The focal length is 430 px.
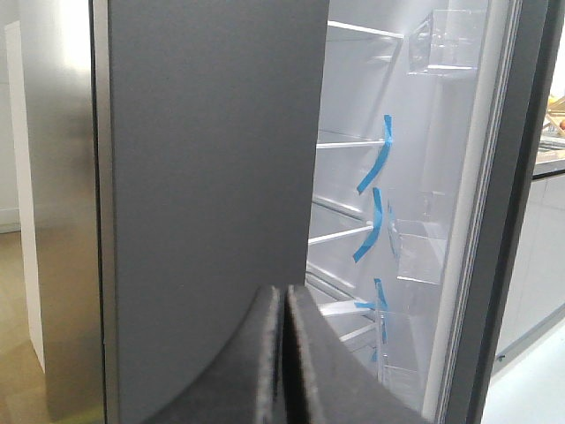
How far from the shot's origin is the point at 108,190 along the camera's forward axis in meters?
0.518

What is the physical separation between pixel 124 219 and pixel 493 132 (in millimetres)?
535

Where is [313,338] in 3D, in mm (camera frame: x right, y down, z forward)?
(6, 28, 86)

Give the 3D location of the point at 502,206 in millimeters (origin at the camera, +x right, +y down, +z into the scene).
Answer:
(338, 18, 675)

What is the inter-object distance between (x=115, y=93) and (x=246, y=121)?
7.02 inches

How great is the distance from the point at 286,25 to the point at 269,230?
298mm

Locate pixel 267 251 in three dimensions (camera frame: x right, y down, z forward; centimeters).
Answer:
(-2.4, 8.9, 68.1)

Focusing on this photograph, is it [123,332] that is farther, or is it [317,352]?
[123,332]

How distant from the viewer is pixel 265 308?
0.097 metres

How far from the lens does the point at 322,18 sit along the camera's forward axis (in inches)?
24.72

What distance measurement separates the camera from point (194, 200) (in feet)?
1.922

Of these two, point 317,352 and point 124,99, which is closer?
point 317,352

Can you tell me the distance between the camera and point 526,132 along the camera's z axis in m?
0.641

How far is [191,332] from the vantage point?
24.74 inches

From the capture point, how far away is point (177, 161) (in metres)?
0.557

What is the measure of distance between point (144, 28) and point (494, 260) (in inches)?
24.01

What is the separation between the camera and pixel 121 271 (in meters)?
0.542

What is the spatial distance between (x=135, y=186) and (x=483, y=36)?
1.772 feet

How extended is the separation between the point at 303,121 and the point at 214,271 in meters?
0.259

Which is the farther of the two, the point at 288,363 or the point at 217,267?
the point at 217,267

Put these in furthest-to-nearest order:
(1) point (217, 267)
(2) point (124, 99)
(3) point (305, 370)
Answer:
1. (1) point (217, 267)
2. (2) point (124, 99)
3. (3) point (305, 370)

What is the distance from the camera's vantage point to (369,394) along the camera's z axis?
0.225 ft

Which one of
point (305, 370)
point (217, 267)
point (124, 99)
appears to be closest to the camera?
point (305, 370)
